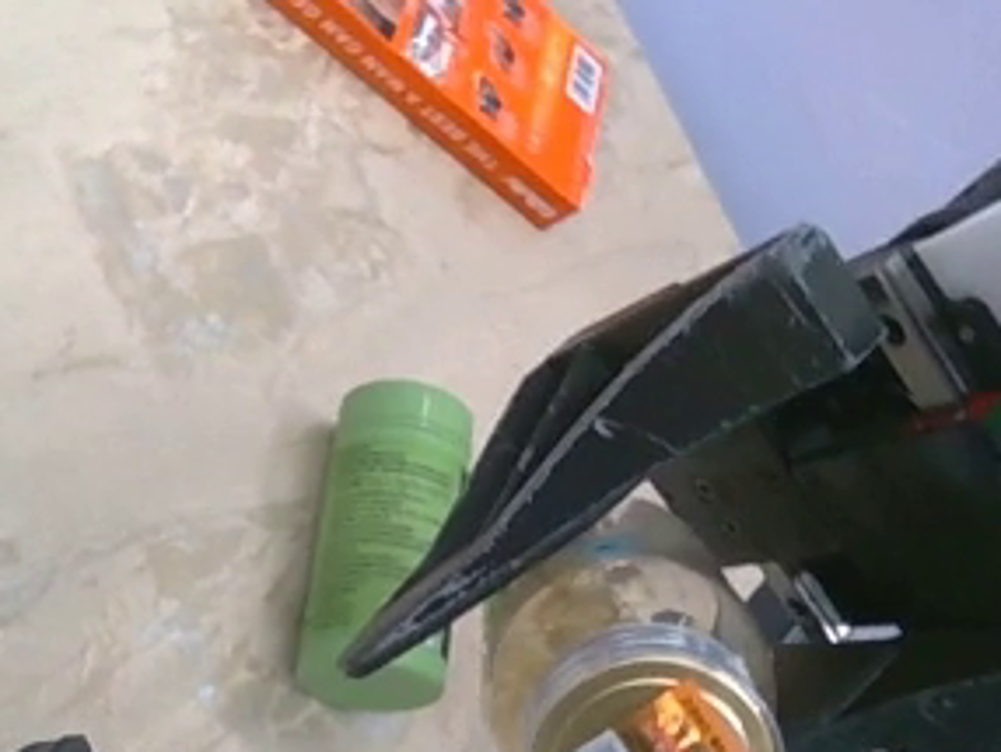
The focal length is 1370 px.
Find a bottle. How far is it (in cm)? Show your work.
Pixel: (404, 435)
Opposite edges: (364, 712), (411, 383)
Apparent size = sqrt((411 - 364)^2 + (712 - 383)^2) = 332 px
True size ≈ 11.5 cm
Depth = focal length * true size / apparent size = 1370 * 11.5 / 332 = 47.5 cm
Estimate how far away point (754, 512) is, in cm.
27.1
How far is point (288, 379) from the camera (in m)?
0.497
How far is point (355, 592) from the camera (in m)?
0.442
